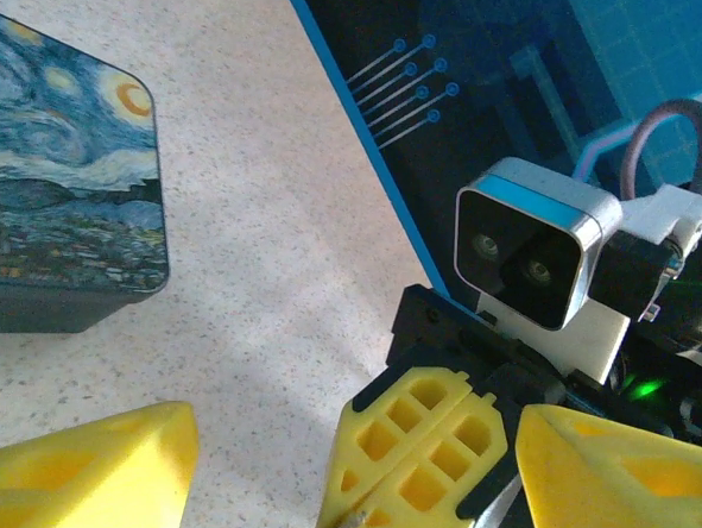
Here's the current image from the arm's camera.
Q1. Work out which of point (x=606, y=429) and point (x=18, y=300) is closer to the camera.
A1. Point (x=606, y=429)

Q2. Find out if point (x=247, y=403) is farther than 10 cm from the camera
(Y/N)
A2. Y

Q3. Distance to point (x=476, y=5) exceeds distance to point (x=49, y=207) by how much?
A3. ~40 cm

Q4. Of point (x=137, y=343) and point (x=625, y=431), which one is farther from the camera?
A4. Point (x=137, y=343)

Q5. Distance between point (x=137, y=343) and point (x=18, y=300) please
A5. ~10 cm

